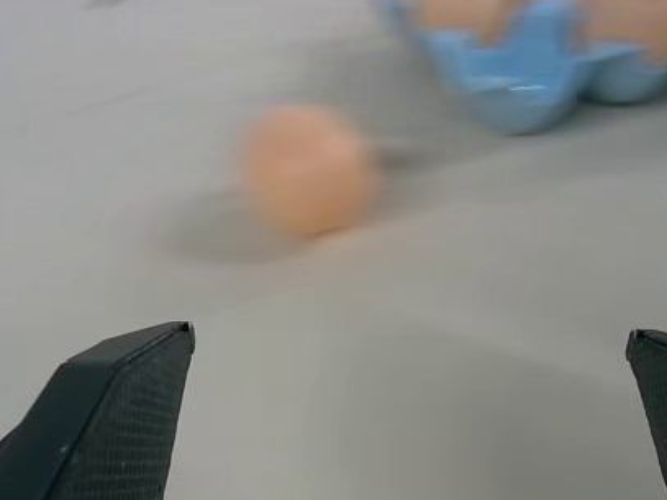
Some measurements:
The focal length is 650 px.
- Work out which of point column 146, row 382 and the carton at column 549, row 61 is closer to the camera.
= point column 146, row 382
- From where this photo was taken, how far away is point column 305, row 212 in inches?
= 8.8
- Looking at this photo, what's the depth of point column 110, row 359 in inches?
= 3.0
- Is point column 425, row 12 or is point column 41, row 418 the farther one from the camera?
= point column 425, row 12
